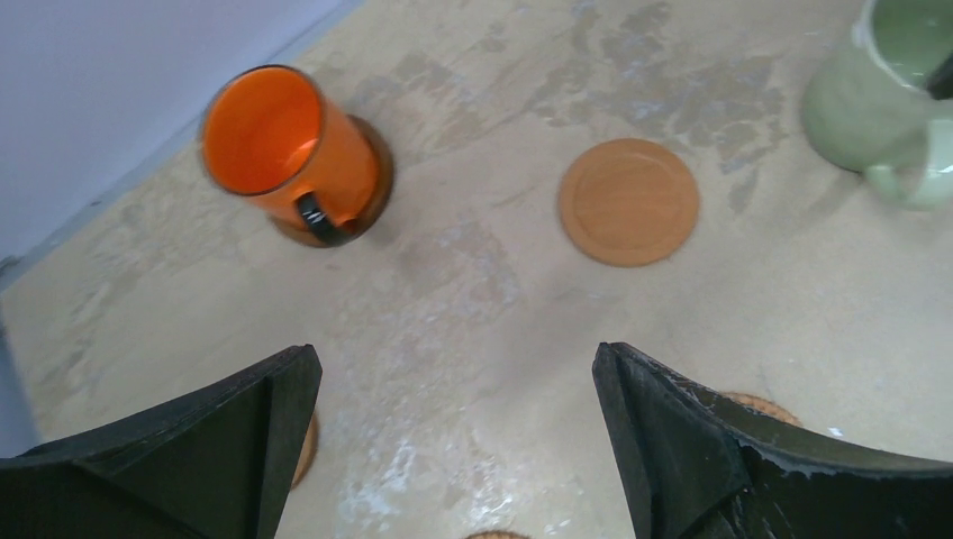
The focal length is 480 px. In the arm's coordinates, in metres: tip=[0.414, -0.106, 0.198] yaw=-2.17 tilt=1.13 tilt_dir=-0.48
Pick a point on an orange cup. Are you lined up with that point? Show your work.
Orange cup: pixel (289, 156)
Going straight down, the gripper lands at: (536, 386)
Gap right in the picture: about -0.173 m
Gap up in the picture: about 0.164 m
Picture right, in the arm's axes = (cos(yaw), sin(yaw)) = (cos(-2.17), sin(-2.17)) = (-0.564, -0.826)
Picture up, in the arm's axes = (-sin(yaw), cos(yaw)) = (0.826, -0.564)
Move = gap right * picture right + gap up * picture up = -0.173 * (-0.564, -0.826) + 0.164 * (0.826, -0.564) = (0.233, 0.050) m
Goal = tip + move = (0.414, -0.106) + (0.233, 0.050) = (0.647, -0.056) m
Length of the move = sqrt(0.233^2 + 0.050^2) = 0.238 m
Lined up (within 0.02 m)? 0.238 >= 0.02, so no
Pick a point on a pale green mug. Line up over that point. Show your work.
Pale green mug: pixel (878, 128)
Going straight down, the gripper lands at: (536, 386)
Gap right in the picture: about 0.194 m
Gap up in the picture: about 0.130 m
Picture right, in the arm's axes = (cos(yaw), sin(yaw)) = (cos(-2.17), sin(-2.17)) = (-0.564, -0.826)
Picture up, in the arm's axes = (-sin(yaw), cos(yaw)) = (0.826, -0.564)
Move = gap right * picture right + gap up * picture up = 0.194 * (-0.564, -0.826) + 0.130 * (0.826, -0.564) = (-0.002, -0.234) m
Goal = tip + move = (0.414, -0.106) + (-0.002, -0.234) = (0.412, -0.340) m
Length of the move = sqrt((-0.002)^2 + (-0.234)^2) = 0.234 m
Lined up already (within 0.02 m)? 0.234 >= 0.02, so no
